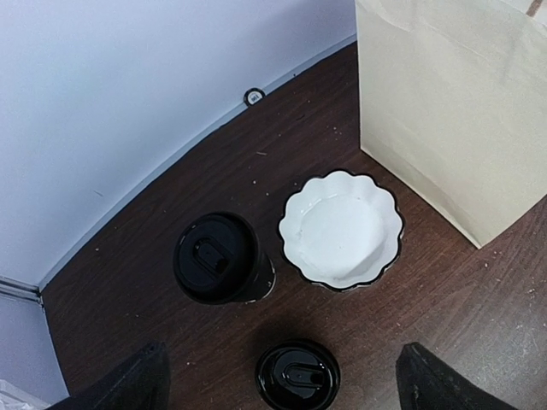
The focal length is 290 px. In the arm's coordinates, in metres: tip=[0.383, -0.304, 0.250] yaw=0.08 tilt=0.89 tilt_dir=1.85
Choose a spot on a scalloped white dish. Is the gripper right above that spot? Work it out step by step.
Scalloped white dish: at (340, 226)
Going straight down, the gripper lands at: (332, 347)
Gap right in the image ≈ 0.016 m
Gap up in the image ≈ 0.141 m
Image right, in the arm's axes = (cos(yaw), sin(yaw)) = (cos(0.08), sin(0.08)) = (0.997, 0.080)
Image up, in the arm's axes = (-sin(yaw), cos(yaw)) = (-0.080, 0.997)
Move = gap right × image right + gap up × image up = 0.016 × (0.997, 0.080) + 0.141 × (-0.080, 0.997) = (0.005, 0.142) m
New position = tip + move = (0.383, -0.304) + (0.005, 0.142) = (0.388, -0.162) m
Length of the move = √(0.005² + 0.142²) = 0.142 m
Lined up (within 0.02 m)? 0.142 ≥ 0.02, so no
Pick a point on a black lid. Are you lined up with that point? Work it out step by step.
Black lid: at (297, 376)
Going straight down, the gripper lands at: (332, 347)
Gap right in the image ≈ -0.038 m
Gap up in the image ≈ -0.031 m
Image right, in the arm's axes = (cos(yaw), sin(yaw)) = (cos(0.08), sin(0.08)) = (0.997, 0.080)
Image up, in the arm's axes = (-sin(yaw), cos(yaw)) = (-0.080, 0.997)
Move = gap right × image right + gap up × image up = -0.038 × (0.997, 0.080) + (-0.031) × (-0.080, 0.997) = (-0.035, -0.034) m
New position = tip + move = (0.383, -0.304) + (-0.035, -0.034) = (0.348, -0.338) m
Length of the move = √((-0.035)² + (-0.034)²) = 0.049 m
Lined up (within 0.02 m)? 0.049 ≥ 0.02, so no
